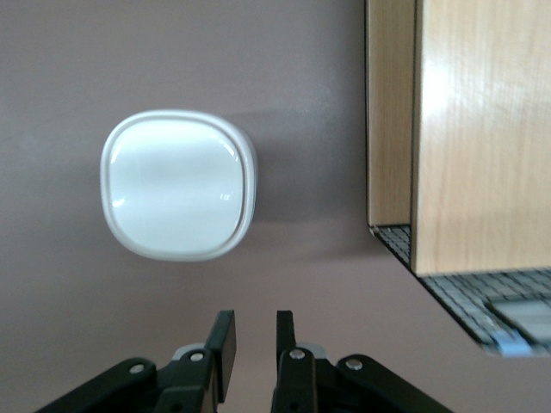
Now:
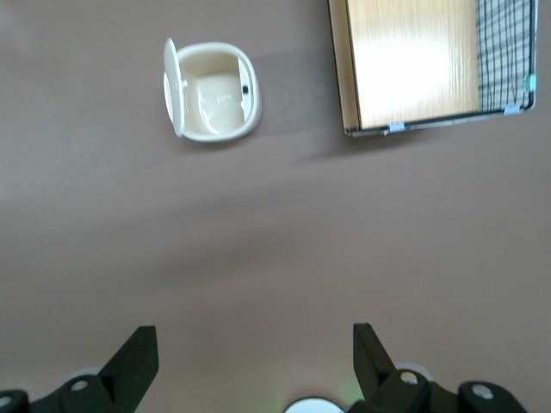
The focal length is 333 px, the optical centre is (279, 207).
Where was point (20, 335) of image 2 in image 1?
out of view
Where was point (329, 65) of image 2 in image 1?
[357, 134]
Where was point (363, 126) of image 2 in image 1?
[420, 274]
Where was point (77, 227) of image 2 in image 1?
out of view
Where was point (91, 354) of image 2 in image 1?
out of view
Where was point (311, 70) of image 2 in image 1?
[331, 139]
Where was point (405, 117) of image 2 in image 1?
[488, 267]
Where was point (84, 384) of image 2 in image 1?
on the gripper
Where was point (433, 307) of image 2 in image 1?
out of view
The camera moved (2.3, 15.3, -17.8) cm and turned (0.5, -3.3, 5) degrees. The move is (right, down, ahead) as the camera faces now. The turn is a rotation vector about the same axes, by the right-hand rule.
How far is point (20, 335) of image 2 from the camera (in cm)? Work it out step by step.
In image 1: out of view, so can't triangulate
Estimated depth ≈ 71.5 cm
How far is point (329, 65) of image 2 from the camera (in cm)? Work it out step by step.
In image 1: (357, 134)
Lens distortion: small
With the camera's turn undone = (357, 134) rotated by (-0.5, 3.3, -5) degrees = (371, 129)
Parallax in y = 129 - 65 = 64 px
Pixels from centre = 129 - 207 = -78 px
Depth = (focal length · move down - pixels from centre · move ahead) / parallax = (333 · 15.3 - (-78) · (-17.8)) / 64 = (5094.9 - 1388.4) / 64 = 3706.5 / 64 = 57.9 cm
